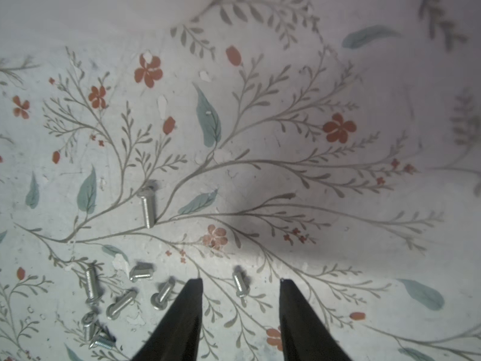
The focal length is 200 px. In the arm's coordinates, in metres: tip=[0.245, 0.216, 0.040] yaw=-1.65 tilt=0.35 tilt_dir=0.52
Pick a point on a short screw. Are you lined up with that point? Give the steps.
Short screw: pixel (239, 280)
Spot straight below the gripper: (250, 257)
Gap right in the picture ≈ -0.006 m
Gap up in the picture ≈ -0.013 m
Picture right, in the arm's axes = (cos(yaw), sin(yaw)) = (cos(-1.65), sin(-1.65)) = (-0.079, -0.997)
Picture up, in the arm's axes = (-sin(yaw), cos(yaw)) = (0.997, -0.079)
Move = gap right · picture right + gap up · picture up = -0.006 · (-0.079, -0.997) + (-0.013) · (0.997, -0.079) = (-0.012, 0.007) m
New position = tip + move = (0.245, 0.216) + (-0.012, 0.007) = (0.233, 0.223) m
Length of the move = √((-0.012)² + 0.007²) = 0.014 m
Lined up (within 0.02 m)? 0.014 < 0.02, so yes
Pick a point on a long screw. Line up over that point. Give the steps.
Long screw: pixel (92, 292)
Spot straight below the gripper: (250, 257)
Gap right in the picture ≈ -0.112 m
Gap up in the picture ≈ -0.035 m
Picture right, in the arm's axes = (cos(yaw), sin(yaw)) = (cos(-1.65), sin(-1.65)) = (-0.079, -0.997)
Picture up, in the arm's axes = (-sin(yaw), cos(yaw)) = (0.997, -0.079)
Move = gap right · picture right + gap up · picture up = -0.112 · (-0.079, -0.997) + (-0.035) · (0.997, -0.079) = (-0.026, 0.114) m
New position = tip + move = (0.245, 0.216) + (-0.026, 0.114) = (0.219, 0.330) m
Length of the move = √((-0.026)² + 0.114²) = 0.117 m
Already lined up (within 0.02 m)? 0.117 ≥ 0.02, so no
